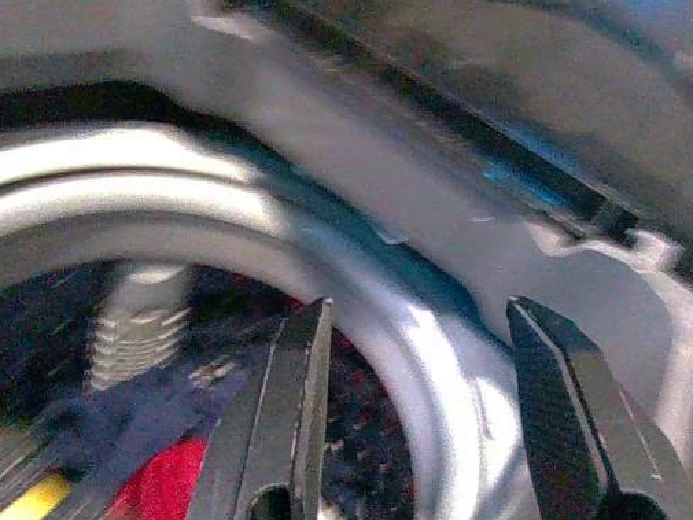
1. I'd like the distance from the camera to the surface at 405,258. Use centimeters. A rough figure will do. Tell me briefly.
The surface at 405,258 sits 41 cm from the camera.
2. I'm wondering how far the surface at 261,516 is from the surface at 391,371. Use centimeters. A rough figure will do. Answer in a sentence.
The direct distance between the surface at 391,371 and the surface at 261,516 works out to 38 cm.
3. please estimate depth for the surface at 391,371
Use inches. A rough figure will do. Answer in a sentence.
The surface at 391,371 appears at a camera distance of 17 in.
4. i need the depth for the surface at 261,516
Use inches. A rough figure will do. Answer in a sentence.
From the lens, the surface at 261,516 is about 3 in away.
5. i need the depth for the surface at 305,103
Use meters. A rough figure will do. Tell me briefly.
The depth of the surface at 305,103 is 0.38 m.
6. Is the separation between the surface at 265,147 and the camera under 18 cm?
Nope
